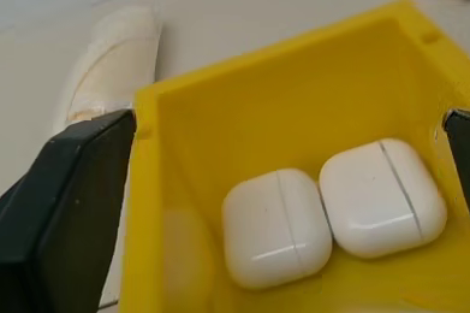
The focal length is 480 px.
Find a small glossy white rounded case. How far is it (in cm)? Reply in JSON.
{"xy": [278, 242], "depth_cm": 17.8}
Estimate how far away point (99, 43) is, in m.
0.336
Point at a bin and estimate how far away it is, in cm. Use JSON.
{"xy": [380, 74], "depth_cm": 18.8}
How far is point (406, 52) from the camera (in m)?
0.171
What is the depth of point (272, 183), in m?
0.197
